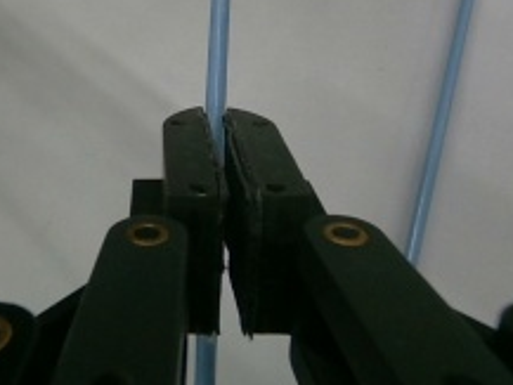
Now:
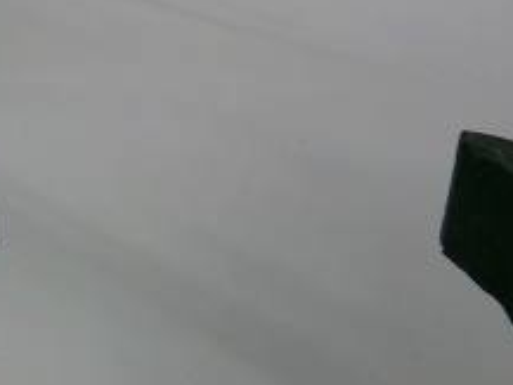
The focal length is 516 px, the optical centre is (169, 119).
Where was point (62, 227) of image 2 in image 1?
[456, 199]
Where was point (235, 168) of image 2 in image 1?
out of view
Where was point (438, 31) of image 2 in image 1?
out of view
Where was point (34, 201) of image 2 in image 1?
[399, 147]
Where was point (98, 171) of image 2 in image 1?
[499, 108]
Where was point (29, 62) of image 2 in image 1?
out of view
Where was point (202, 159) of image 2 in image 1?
out of view
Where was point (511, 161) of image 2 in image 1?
on the gripper
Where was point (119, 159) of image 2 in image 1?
out of view
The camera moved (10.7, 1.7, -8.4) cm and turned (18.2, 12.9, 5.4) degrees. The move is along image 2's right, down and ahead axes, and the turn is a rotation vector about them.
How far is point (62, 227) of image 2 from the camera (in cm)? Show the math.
In image 1: (456, 199)
Lens distortion: small
Corrected for the turn = (456, 199) rotated by (-18.2, -12.9, -5.4) degrees = (351, 341)
Disparity in x = 351 - 62 = 289 px
Pixels from centre = 351 - 169 = 182 px
Depth = (focal length * move right - pixels from centre * move ahead) / disparity = (516 * 10.7 - 182 * (-8.4)) / 289 = (5521.2 - (-1528.8)) / 289 = 7050 / 289 = 24.4 cm
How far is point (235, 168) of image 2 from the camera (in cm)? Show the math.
In image 1: out of view, so can't triangulate
Depth: about 26.1 cm
